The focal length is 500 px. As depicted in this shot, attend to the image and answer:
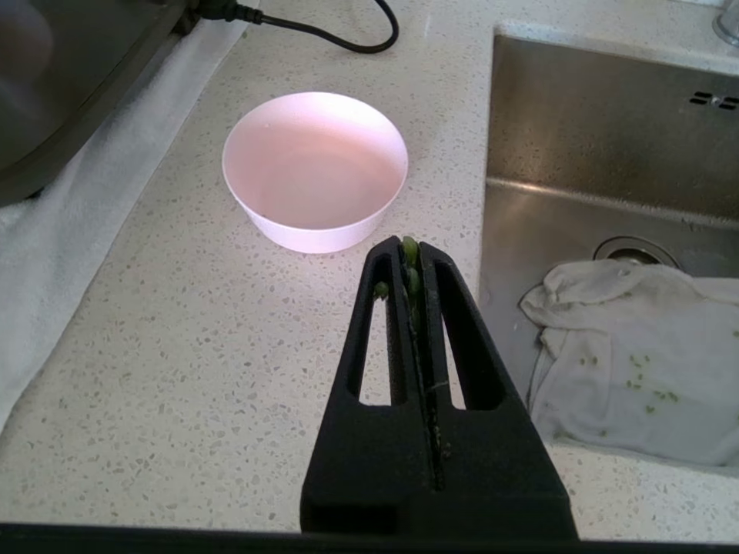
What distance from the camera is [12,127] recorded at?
0.25 m

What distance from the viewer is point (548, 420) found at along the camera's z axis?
19.62 inches

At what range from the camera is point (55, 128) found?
0.27 m

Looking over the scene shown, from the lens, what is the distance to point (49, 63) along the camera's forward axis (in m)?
0.26

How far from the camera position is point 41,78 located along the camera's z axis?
0.844ft

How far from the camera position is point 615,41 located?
1.642 ft

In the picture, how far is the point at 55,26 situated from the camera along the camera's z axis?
25.7 cm
